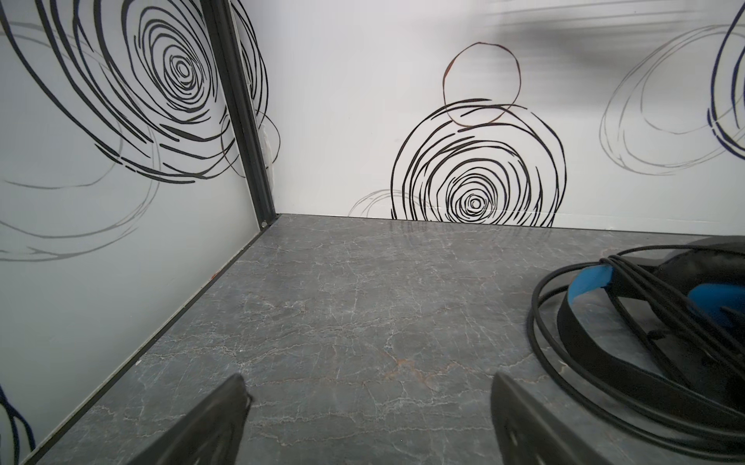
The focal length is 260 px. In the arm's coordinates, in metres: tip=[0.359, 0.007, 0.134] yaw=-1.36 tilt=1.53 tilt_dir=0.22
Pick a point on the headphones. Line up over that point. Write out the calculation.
Headphones: at (578, 332)
Where the gripper would land: below the image
Gap right in the image ~ 0.182 m
Gap up in the image ~ 0.101 m
Image right, in the arm's axes = (cos(yaw), sin(yaw)) = (cos(-1.36), sin(-1.36)) = (0.209, -0.978)
Image up, in the arm's axes = (-sin(yaw), cos(yaw)) = (0.978, 0.209)
Move = gap right * image right + gap up * image up = 0.182 * (0.209, -0.978) + 0.101 * (0.978, 0.209) = (0.137, -0.157) m
New position = tip + move = (0.359, 0.007) + (0.137, -0.157) = (0.496, -0.150) m
Length of the move = sqrt(0.137**2 + (-0.157)**2) = 0.208 m
Lined up already (within 0.02 m)? 0.208 >= 0.02, so no
